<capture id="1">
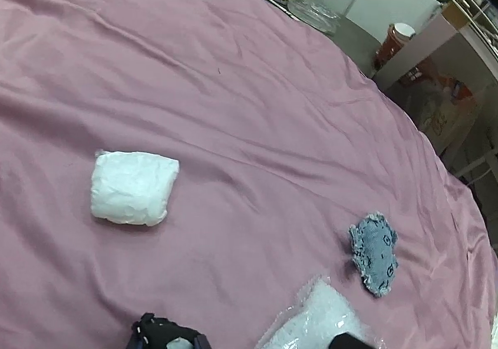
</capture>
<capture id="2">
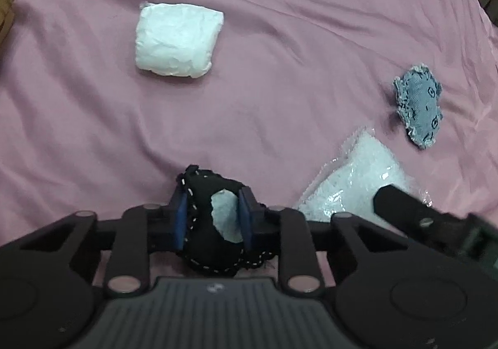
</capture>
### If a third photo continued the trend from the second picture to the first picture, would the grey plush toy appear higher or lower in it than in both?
Lower.

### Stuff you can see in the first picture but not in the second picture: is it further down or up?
Up.

